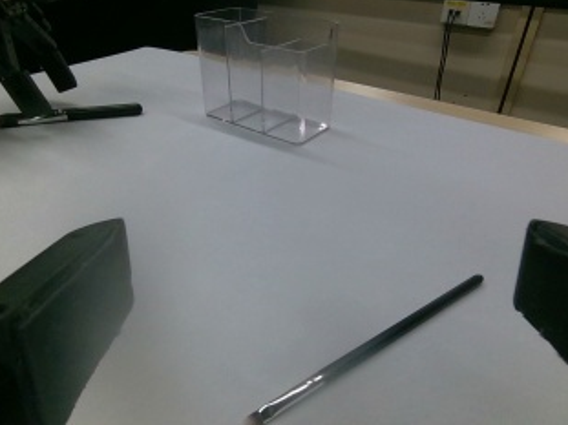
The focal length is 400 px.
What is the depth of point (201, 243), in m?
0.25
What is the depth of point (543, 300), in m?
0.08
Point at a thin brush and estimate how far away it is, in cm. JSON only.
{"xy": [320, 376], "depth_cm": 17.5}
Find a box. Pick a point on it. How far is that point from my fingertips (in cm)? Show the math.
Where the fingertips would meet: at (317, 228), depth: about 11.2 cm
Box: at (265, 50), depth: about 33.8 cm
Forward = object depth - fingertip depth = 33.8 - 11.2 = 22.6 cm
Right of the fingertips: about -2.6 cm
Down from the fingertips: about -13.9 cm
Straight-line distance = sqrt(forward^2 + right^2 + down^2) = sqrt(22.6^2 + (-2.6)^2 + (-13.9)^2) = 26.7 cm
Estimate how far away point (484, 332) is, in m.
0.20
